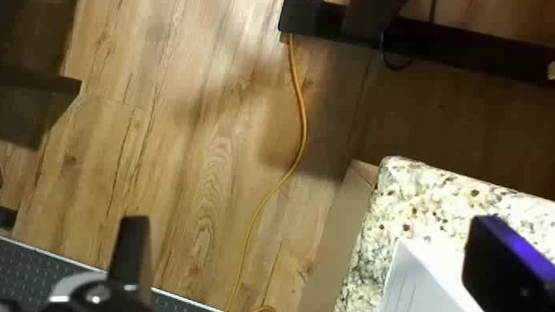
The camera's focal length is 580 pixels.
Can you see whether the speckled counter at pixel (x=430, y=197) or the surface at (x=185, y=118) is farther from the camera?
the surface at (x=185, y=118)

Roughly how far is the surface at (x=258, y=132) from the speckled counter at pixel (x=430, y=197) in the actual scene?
0.94 m

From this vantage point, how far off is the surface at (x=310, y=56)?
1.46 m

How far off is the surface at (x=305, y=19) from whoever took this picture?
1.44 m

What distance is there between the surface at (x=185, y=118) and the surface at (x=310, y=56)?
0.35 m

